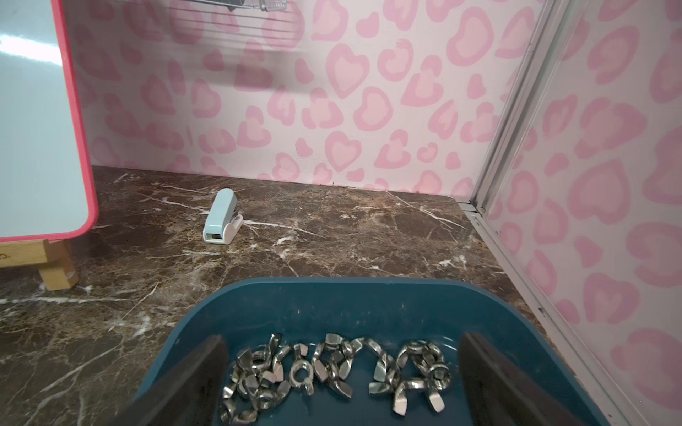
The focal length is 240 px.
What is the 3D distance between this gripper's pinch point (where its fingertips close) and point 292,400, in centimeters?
12.7

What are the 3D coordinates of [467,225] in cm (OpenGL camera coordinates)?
(21.5, -1.9, -39.7)

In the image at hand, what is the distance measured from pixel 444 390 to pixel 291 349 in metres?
0.132

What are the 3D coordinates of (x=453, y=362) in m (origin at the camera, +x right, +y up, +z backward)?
(0.104, -0.125, -0.215)

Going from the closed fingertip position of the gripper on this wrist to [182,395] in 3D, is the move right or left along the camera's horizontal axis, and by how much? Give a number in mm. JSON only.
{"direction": "left", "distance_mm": 47}

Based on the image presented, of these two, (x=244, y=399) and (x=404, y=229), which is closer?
(x=244, y=399)

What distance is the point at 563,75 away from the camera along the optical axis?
0.355m

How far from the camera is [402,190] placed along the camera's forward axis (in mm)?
523

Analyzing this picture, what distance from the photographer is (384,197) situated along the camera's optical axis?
454 mm

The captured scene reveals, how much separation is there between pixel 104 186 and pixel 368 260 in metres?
0.467

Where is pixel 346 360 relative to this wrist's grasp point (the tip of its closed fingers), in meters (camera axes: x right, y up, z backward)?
(0.006, -0.067, -0.111)

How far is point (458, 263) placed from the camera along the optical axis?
32.2 centimetres

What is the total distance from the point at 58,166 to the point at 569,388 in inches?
17.05

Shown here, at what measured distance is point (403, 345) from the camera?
0.720ft

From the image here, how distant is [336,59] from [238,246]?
333mm

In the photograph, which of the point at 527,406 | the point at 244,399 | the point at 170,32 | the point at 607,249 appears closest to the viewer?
the point at 527,406

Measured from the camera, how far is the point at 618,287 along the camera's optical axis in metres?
0.265

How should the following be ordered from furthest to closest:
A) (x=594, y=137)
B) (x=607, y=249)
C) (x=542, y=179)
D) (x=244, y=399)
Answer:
(x=542, y=179), (x=594, y=137), (x=607, y=249), (x=244, y=399)

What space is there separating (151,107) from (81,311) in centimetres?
38.0

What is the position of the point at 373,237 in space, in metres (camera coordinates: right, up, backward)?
(0.052, -0.032, -0.352)

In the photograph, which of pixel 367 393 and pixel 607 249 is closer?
pixel 367 393

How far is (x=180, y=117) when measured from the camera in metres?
0.466

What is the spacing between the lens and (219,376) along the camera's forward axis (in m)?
0.091

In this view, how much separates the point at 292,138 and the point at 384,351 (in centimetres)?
38.8

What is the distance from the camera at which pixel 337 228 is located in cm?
36.3

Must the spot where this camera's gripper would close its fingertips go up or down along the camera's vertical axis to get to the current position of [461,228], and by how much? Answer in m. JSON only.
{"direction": "up", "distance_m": 0.029}

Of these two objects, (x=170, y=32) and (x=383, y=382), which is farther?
(x=170, y=32)
